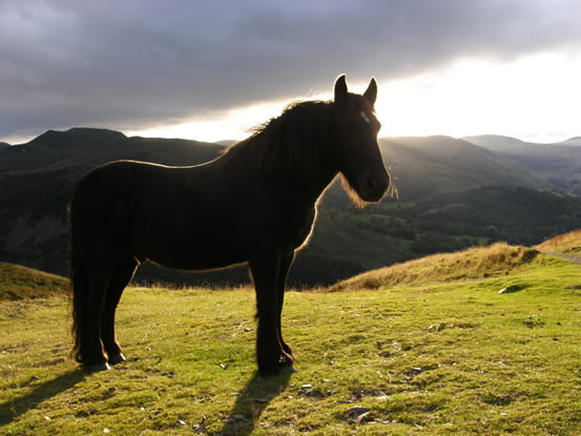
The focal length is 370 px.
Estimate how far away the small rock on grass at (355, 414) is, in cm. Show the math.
Edges: (344, 412), (370, 412)
Physical span ~ 28.3 cm
Span in the image = 370 - 344 = 26 px
Distance = focal length * physical span / span in the image = 370 * 28.3 / 26 = 402.7 cm
